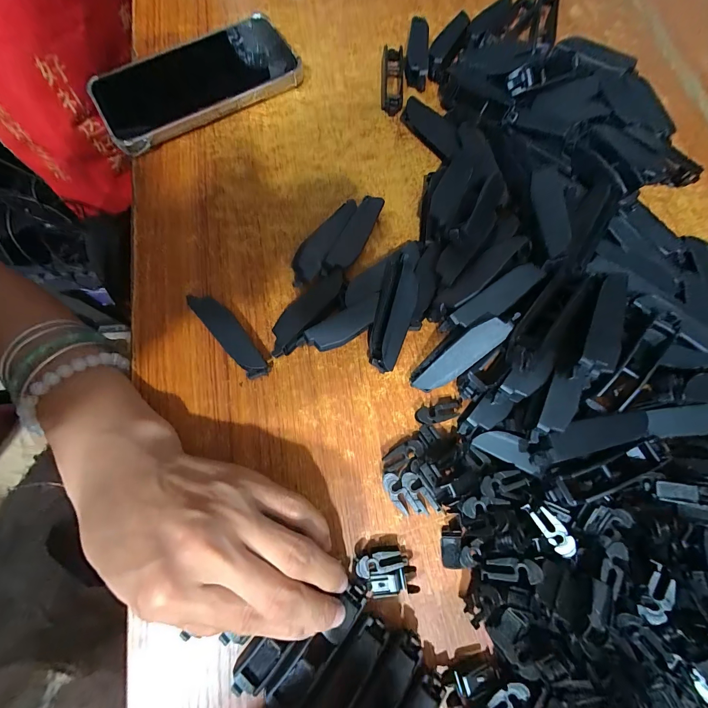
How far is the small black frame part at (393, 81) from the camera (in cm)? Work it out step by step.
Edge pixels: (393, 48), (391, 117)
True size: about 6.2 cm
Size in pixels = sqrt((393 - 391)^2 + (117 - 48)^2) = 69 px
Focal length: about 320 px
Distance = focal length * true size / size in pixels = 320 * 6.2 / 69 = 28.8 cm
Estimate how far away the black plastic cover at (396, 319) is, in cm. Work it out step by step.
Edge pixels: (411, 253), (379, 371)
True size: about 7.9 cm
Size in pixels = sqrt((411 - 379)^2 + (371 - 253)^2) = 122 px
Distance = focal length * true size / size in pixels = 320 * 7.9 / 122 = 20.7 cm
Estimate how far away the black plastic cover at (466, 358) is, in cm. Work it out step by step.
Edge pixels: (414, 388), (503, 320)
True size: about 6.9 cm
Size in pixels = sqrt((503 - 414)^2 + (388 - 320)^2) = 112 px
Distance = focal length * true size / size in pixels = 320 * 6.9 / 112 = 19.7 cm
